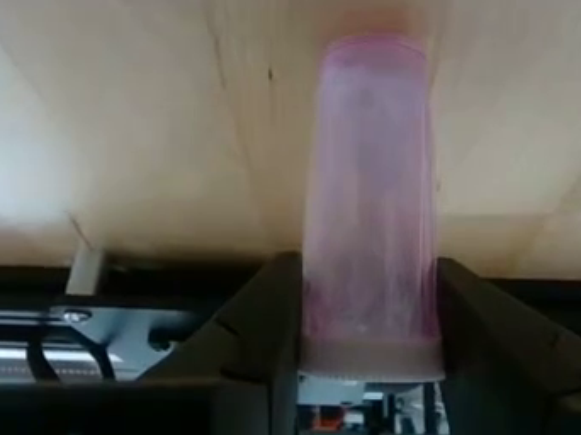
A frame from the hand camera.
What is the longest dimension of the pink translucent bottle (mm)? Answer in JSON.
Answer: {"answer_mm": 58}
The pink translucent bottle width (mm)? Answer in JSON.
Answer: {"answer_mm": 22}
